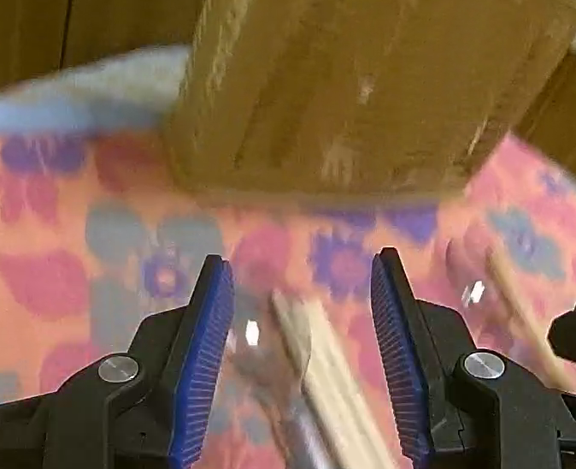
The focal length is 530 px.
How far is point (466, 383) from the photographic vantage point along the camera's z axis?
0.255 ft

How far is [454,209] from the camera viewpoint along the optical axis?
0.307 meters

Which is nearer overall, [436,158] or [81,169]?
[81,169]

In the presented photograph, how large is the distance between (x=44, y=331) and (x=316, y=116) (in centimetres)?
14.0

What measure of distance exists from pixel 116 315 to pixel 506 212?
9.95 inches

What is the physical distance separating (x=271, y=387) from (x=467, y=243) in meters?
0.156

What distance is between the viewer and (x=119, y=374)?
80 mm

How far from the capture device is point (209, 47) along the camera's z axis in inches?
8.22

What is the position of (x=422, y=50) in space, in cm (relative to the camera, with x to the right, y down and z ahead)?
(5.7, -7.7, 20.6)

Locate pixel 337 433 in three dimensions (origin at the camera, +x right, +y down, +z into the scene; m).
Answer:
(0.017, 0.071, 0.176)

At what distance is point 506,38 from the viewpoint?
0.710 ft

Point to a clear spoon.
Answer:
(296, 394)

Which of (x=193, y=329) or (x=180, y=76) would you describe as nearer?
(x=193, y=329)

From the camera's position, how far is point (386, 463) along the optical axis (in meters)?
0.174

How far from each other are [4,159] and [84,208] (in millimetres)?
45

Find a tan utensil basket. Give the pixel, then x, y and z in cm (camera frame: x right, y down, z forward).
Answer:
(365, 34), at (3.0, -7.7, 19.3)

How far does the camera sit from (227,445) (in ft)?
0.537

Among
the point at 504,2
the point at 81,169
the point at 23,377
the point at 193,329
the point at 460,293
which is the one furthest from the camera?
the point at 460,293

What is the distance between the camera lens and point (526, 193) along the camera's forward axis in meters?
0.353
